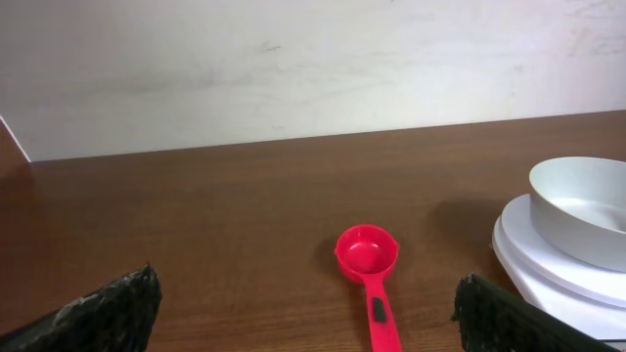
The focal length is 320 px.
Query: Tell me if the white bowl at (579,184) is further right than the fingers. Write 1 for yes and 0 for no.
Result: 1
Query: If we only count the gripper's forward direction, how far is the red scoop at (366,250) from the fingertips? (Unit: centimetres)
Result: approx. 18.6 cm
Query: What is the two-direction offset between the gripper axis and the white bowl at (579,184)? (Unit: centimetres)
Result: 26.3 cm to the right and 7.1 cm down
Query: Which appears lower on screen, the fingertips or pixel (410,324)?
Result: pixel (410,324)
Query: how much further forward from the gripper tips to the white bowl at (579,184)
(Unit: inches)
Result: approx. 8.1 in
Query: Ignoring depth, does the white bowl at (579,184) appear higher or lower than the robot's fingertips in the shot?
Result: higher
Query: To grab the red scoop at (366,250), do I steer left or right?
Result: right
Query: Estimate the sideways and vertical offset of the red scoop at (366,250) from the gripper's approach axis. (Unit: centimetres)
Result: 5.3 cm to the right and 13.8 cm down
